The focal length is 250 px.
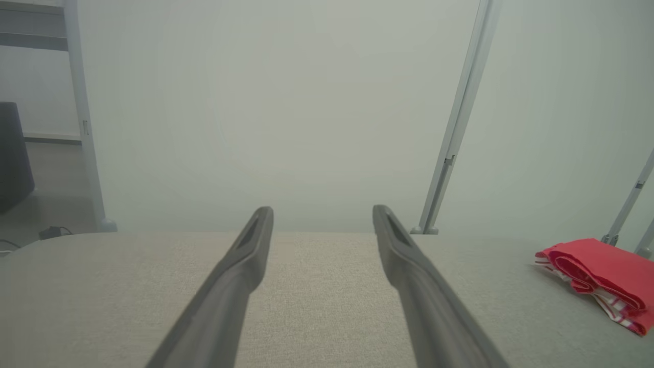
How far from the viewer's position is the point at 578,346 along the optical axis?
0.941ft

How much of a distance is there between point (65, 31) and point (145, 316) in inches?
25.05

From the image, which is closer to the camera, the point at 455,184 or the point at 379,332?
the point at 379,332

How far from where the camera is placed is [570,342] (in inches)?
11.47

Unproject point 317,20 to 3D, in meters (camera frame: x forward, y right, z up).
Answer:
(0.583, -0.026, 0.412)

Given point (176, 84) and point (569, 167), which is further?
point (569, 167)

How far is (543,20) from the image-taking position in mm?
697

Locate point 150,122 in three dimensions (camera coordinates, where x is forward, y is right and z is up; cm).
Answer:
(58.0, -42.0, 17.2)

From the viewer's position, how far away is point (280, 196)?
717 mm

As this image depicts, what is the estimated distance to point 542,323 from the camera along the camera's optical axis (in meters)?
0.315

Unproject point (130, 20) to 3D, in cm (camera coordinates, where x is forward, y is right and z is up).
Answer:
(50.2, -41.6, 36.9)

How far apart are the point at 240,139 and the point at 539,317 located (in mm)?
671

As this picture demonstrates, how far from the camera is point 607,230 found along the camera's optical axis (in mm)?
1095

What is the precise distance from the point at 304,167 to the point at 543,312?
0.572 m

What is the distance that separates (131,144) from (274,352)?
612 millimetres

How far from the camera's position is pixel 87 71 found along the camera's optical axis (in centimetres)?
51.8

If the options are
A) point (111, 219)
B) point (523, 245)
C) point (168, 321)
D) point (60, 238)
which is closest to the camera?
point (168, 321)

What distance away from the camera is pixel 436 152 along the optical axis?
78.2cm

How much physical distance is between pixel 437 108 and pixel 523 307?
572 millimetres

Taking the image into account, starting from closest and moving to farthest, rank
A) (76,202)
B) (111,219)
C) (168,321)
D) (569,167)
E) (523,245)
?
(168,321) → (523,245) → (111,219) → (569,167) → (76,202)

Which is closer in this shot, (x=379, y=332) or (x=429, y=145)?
(x=379, y=332)

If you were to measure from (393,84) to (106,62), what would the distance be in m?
0.680

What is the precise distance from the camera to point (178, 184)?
0.643m
